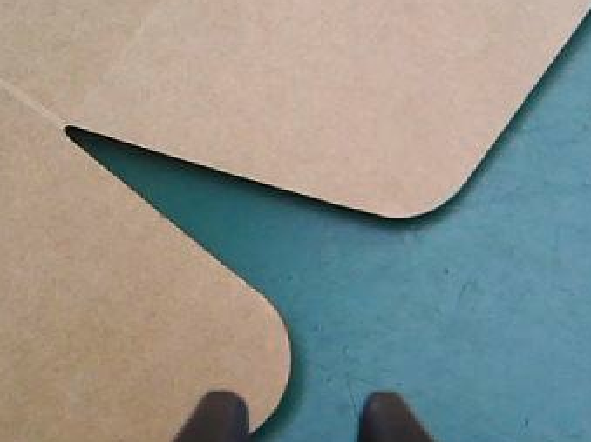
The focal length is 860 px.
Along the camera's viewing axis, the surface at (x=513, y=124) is 22 cm out.
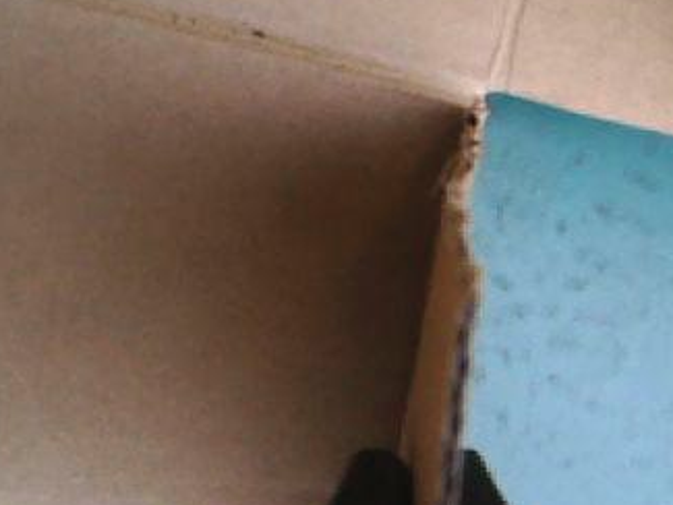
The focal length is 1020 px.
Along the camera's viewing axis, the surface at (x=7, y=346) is 16 cm out.
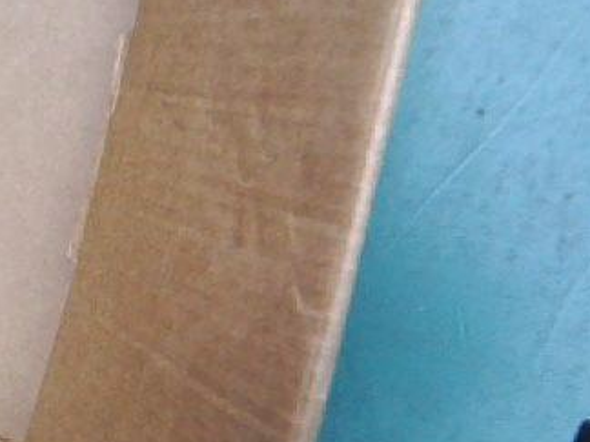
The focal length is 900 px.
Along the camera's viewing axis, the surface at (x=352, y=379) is 25 cm out.
